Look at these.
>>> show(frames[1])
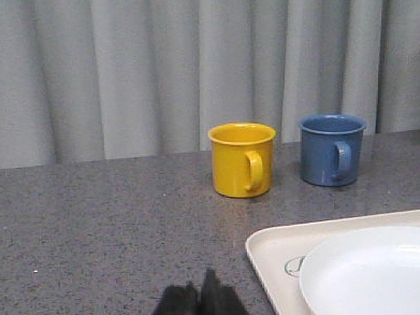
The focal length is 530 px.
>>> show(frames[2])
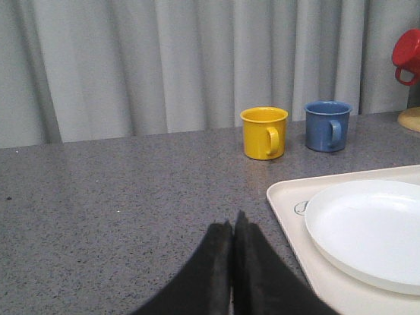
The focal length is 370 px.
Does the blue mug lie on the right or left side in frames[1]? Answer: Right
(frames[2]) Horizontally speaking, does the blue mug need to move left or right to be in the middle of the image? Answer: Left
